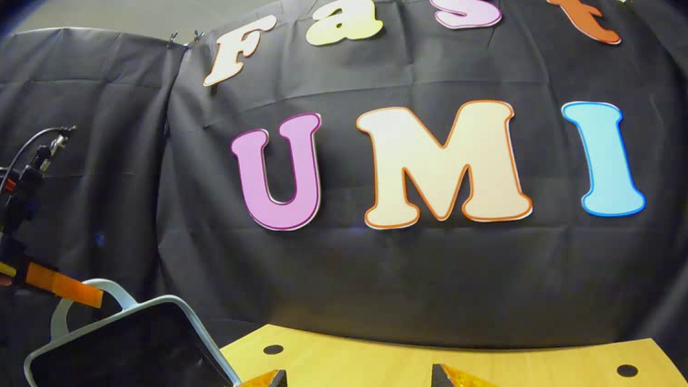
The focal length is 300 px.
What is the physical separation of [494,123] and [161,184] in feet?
3.53

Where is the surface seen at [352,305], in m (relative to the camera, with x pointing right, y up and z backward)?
(0.021, -0.321, -0.691)

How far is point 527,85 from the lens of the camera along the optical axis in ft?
1.94

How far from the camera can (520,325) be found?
536 mm

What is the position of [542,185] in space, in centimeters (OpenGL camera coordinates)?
(45.1, 4.4, -56.1)

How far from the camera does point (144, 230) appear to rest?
2.749 ft

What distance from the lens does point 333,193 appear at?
0.72 m

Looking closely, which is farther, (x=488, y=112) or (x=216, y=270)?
(x=216, y=270)

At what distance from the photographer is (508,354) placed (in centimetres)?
50.3

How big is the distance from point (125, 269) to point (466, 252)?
1029 millimetres

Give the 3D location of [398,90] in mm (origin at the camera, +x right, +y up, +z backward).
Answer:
(133, 306, -699)

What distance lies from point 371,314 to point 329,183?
391 millimetres

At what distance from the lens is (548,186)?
55.5 cm

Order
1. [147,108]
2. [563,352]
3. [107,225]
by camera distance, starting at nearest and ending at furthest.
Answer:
[563,352] < [107,225] < [147,108]

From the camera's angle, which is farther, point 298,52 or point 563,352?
point 298,52

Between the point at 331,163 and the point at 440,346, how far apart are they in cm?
59.3

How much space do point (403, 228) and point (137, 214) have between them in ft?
2.83

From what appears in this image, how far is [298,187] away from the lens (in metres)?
0.74

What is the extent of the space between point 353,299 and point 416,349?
0.719ft

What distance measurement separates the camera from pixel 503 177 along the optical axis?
0.59 meters

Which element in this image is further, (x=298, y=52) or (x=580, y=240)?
(x=298, y=52)

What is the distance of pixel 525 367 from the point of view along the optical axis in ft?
1.43

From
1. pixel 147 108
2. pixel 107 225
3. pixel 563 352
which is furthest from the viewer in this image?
pixel 147 108
